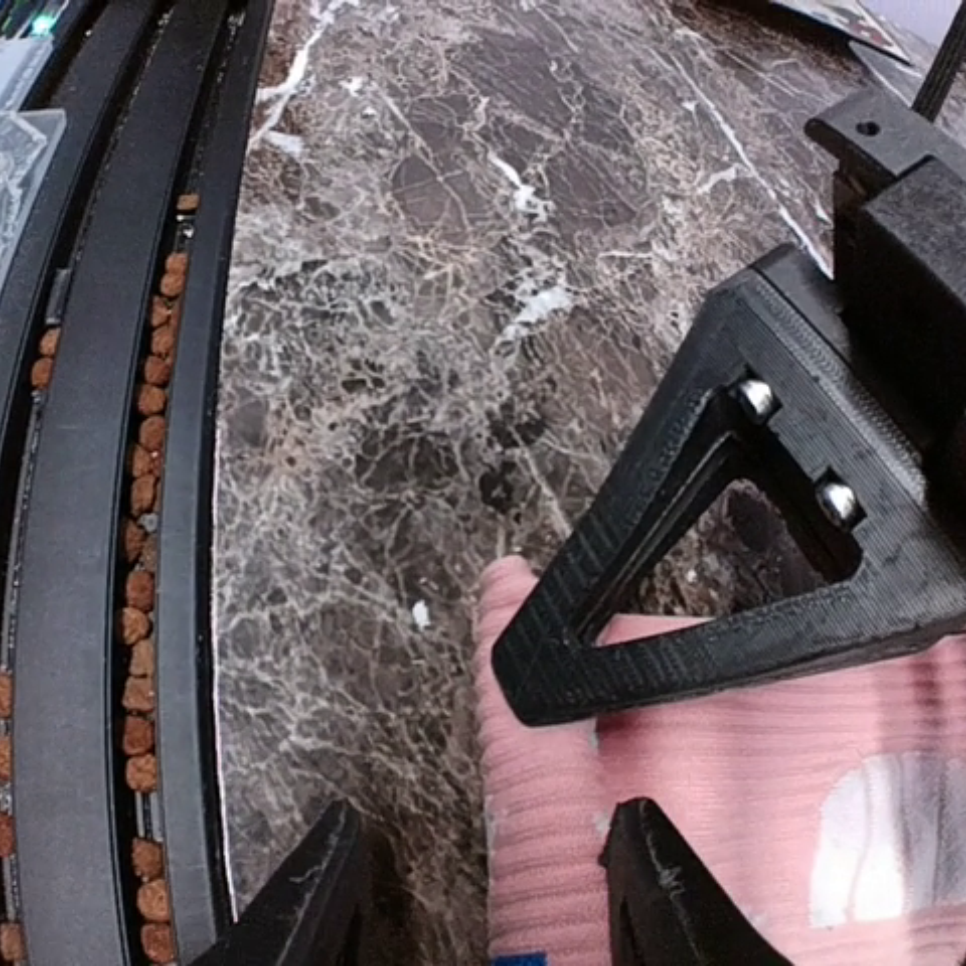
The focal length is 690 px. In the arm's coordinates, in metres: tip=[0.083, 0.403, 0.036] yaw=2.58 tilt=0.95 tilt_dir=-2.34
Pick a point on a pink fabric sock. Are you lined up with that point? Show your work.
Pink fabric sock: pixel (836, 795)
Where the gripper would land if lowered vertically: (449, 830)
Offset right in the image ≈ 0.085 m
Offset up in the image ≈ 0.002 m
Image right, in the arm's axes = (cos(yaw), sin(yaw)) = (cos(2.58), sin(2.58)) = (-0.846, 0.533)
Image up, in the arm's axes = (-sin(yaw), cos(yaw)) = (-0.533, -0.846)
Move = offset right * image right + offset up * image up = 0.085 * (-0.846, 0.533) + 0.002 * (-0.533, -0.846) = (-0.073, 0.044) m
Goal = tip + move = (0.083, 0.403) + (-0.073, 0.044) = (0.010, 0.447) m
Distance to move = sqrt((-0.073)^2 + 0.044^2) = 0.085 m
Lined up (within 0.02 m)? 0.085 >= 0.02, so no
